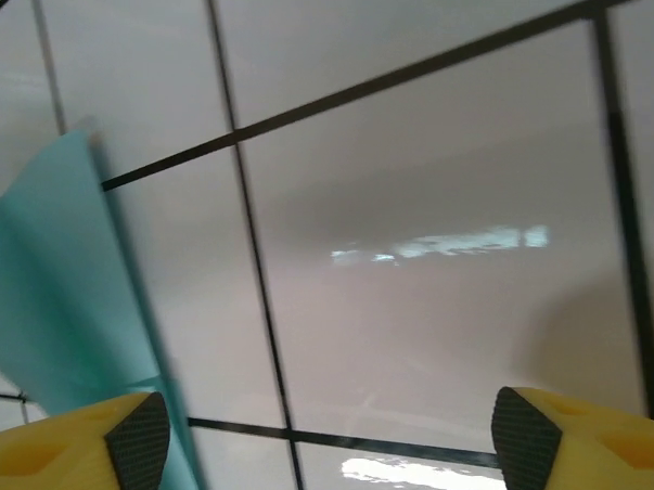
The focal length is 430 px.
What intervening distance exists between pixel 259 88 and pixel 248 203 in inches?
1.40

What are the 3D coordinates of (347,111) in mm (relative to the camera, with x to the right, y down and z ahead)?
(6, -36, 117)

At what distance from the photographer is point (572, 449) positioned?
0.218ft

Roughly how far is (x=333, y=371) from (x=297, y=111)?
0.078 m

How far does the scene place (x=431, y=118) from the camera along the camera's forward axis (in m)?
0.106

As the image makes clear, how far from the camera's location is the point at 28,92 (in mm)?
201

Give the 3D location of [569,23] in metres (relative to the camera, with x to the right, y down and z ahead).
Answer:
(0.050, -0.046, 0.089)

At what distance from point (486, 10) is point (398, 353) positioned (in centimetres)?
8.7

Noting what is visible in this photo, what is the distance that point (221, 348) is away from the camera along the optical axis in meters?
0.153

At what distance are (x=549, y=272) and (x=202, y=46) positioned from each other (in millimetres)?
125

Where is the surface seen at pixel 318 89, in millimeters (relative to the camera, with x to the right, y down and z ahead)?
(-2, -44, 121)

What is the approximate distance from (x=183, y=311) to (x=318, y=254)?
66 millimetres

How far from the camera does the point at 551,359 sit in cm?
9.8

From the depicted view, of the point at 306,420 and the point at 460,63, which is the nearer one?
the point at 460,63

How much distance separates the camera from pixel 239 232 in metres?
0.143

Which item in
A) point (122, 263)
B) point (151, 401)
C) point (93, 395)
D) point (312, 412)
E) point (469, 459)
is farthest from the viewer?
point (93, 395)

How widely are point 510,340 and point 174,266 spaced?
0.390 feet

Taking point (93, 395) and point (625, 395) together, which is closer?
point (625, 395)

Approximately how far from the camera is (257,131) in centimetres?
13.4

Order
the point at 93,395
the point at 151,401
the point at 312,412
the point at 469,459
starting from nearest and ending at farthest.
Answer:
the point at 151,401
the point at 469,459
the point at 312,412
the point at 93,395

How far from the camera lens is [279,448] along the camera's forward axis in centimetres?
14.5

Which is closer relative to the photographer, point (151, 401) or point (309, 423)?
point (151, 401)

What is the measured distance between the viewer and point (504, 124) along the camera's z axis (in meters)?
0.098
